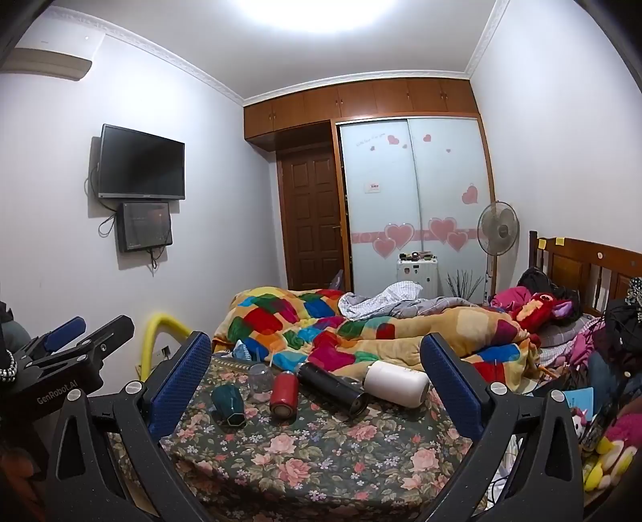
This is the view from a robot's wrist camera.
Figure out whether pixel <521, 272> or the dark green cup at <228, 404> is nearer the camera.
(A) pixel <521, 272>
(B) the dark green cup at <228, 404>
(B)
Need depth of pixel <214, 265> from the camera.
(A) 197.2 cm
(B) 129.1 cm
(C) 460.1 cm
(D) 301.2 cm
(A)
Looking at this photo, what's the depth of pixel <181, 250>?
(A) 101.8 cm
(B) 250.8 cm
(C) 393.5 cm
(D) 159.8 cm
(D)
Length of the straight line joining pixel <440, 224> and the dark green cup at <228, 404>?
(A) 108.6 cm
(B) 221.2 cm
(B)
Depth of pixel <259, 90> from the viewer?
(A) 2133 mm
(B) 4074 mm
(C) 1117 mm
(A)
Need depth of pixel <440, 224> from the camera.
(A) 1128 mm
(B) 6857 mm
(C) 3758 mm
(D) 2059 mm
(D)
